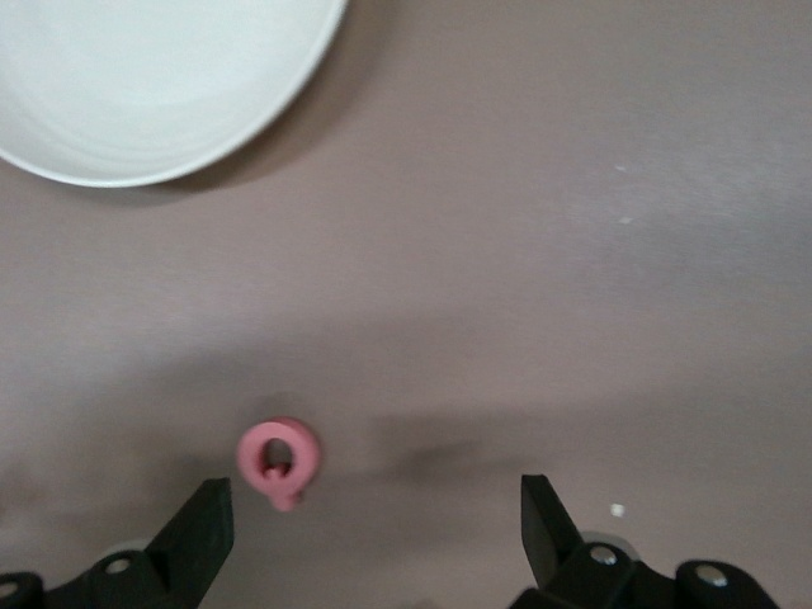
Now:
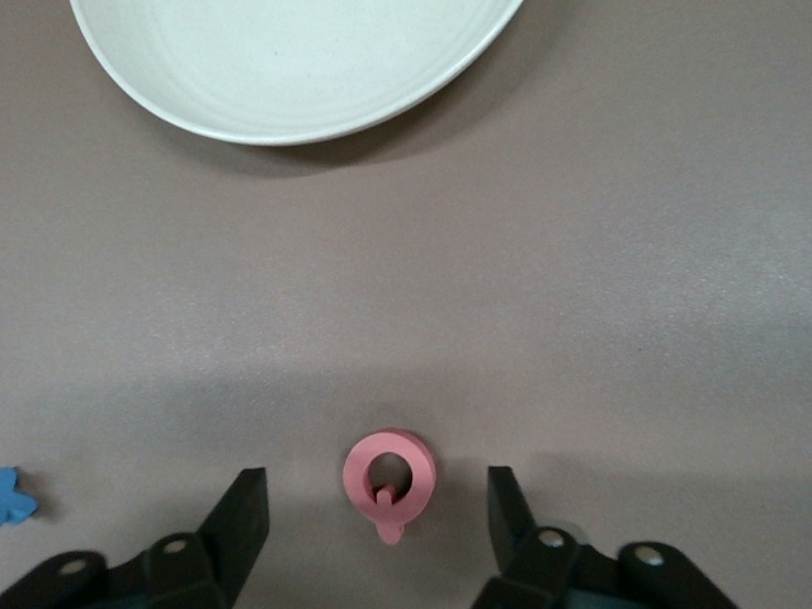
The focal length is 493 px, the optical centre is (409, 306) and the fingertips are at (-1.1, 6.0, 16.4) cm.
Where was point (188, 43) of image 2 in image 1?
[42, 82]
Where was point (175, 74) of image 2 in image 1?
[35, 115]
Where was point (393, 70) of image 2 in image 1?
[238, 97]
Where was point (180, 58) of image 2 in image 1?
[37, 99]
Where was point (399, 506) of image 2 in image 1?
[288, 480]
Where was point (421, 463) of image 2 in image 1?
[299, 443]
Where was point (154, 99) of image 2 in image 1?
[13, 149]
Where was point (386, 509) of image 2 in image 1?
[277, 483]
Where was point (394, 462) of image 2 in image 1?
[281, 443]
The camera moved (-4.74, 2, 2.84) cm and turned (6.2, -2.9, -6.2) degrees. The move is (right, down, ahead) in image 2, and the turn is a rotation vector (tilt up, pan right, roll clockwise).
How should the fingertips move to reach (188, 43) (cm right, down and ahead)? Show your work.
Same point in image 1: (42, 82)
Lens distortion: small
With the camera's turn undone = (42, 82) rotated by (-6.2, 2.9, 6.2) degrees = (116, 116)
Disparity in y = 116 - 43 = 73 px
Pixels from centre = 116 - 306 = -190 px
Depth = (focal length * move down - pixels from centre * move ahead) / disparity = (493 * 2 - (-190) * 2.84) / 73 = (986 - (-539.6)) / 73 = 1525.6 / 73 = 20.9 cm
Right of the camera ≈ -9.5 cm
Down from the camera ≈ -11.3 cm
Offset = (right, down, depth) - fingertips = (-9.5, -11.3, 20.9) - (-1.1, 6.0, 16.4) = (-8.4, -17.3, 4.5) cm
Between the fingers? no
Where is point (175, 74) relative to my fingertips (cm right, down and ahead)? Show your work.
Same point in image 1: (35, 115)
Lens distortion: small
With the camera's turn undone = (35, 115) rotated by (-6.2, 2.9, 6.2) degrees = (104, 145)
Disparity in x = 104 - 175 = -71 px
Pixels from centre = 104 - 409 = -305 px
Depth = (focal length * move right - pixels from centre * move ahead) / disparity = (493 * (-4.74) - (-305) * 2.84) / (-71) = (-2336.82 - (-866.2)) / (-71) = -1470.62 / (-71) = 20.7 cm
Right of the camera ≈ -9.9 cm
Down from the camera ≈ -9.9 cm
Offset = (right, down, depth) - fingertips = (-9.9, -9.9, 20.7) - (-1.1, 6.0, 16.4) = (-8.8, -15.9, 4.3) cm
Between the fingers? no
